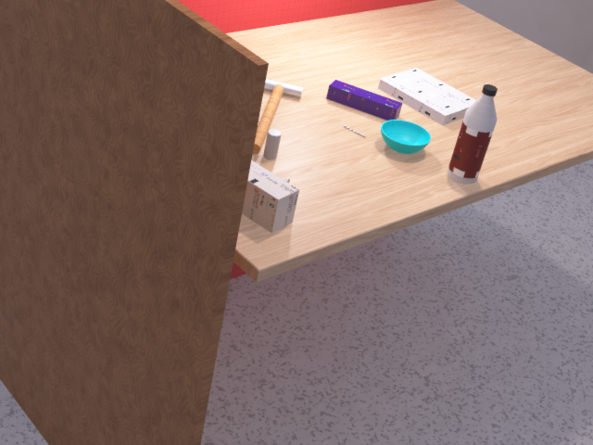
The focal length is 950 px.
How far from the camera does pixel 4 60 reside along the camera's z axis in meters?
2.049

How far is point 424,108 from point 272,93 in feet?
1.253

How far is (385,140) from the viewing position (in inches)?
83.58

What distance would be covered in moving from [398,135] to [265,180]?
509mm

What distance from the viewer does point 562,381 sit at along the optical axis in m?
2.996

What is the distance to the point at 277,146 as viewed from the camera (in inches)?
78.66

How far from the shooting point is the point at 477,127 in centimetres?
200.4

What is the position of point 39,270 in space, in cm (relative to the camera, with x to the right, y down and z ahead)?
(-59.3, 11.0, 218.7)

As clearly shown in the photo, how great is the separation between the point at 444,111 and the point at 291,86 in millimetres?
376

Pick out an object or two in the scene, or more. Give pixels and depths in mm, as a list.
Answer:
- box (363, 100): 2267 mm
- hammer (272, 107): 2164 mm

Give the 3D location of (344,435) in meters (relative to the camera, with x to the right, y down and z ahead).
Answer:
(0.132, 0.590, 2.633)

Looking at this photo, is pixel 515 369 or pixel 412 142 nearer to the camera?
pixel 412 142

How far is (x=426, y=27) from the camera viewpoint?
282.5cm

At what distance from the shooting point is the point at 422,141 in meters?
2.170

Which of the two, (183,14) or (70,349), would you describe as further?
(70,349)

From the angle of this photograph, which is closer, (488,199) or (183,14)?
(183,14)

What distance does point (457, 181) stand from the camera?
6.826 feet

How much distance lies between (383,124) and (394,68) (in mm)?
427
